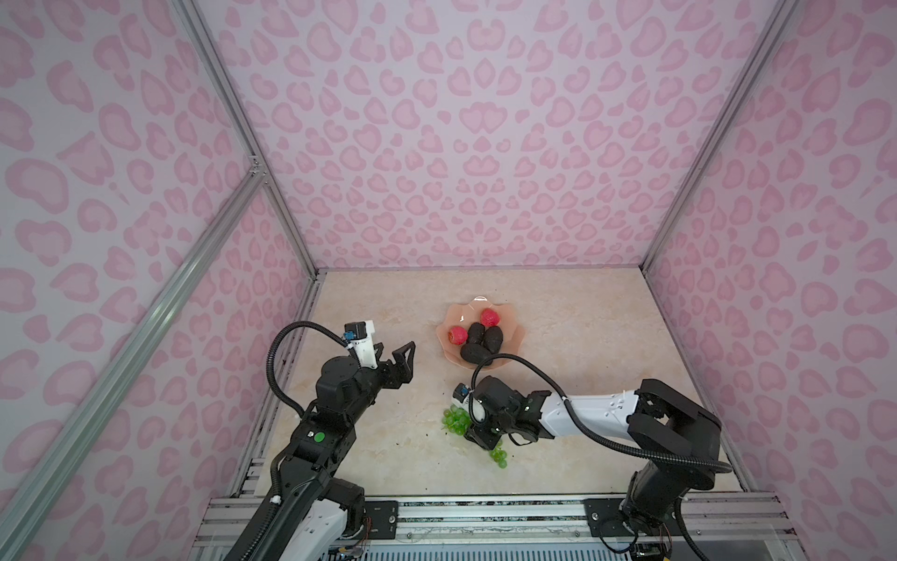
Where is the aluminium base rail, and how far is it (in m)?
(379, 528), 0.737 m
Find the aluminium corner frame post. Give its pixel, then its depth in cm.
(199, 29), 71.6 cm
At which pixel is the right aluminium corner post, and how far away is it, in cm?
(775, 28), 72.0 cm
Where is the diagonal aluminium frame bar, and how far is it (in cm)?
(114, 387), 52.9 cm
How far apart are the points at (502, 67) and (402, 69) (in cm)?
23.4
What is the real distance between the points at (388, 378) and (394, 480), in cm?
30.3
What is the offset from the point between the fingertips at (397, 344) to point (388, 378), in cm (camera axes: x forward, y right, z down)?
-9.1, 0.0, 5.4
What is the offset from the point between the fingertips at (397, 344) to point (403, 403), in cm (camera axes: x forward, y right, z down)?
16.8, -1.3, 17.9
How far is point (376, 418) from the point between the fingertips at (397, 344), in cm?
26.1
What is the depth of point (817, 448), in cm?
68.8
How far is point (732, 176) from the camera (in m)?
0.880
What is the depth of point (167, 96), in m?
0.678
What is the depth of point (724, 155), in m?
0.903
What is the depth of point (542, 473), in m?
0.812
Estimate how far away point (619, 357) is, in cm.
100.5
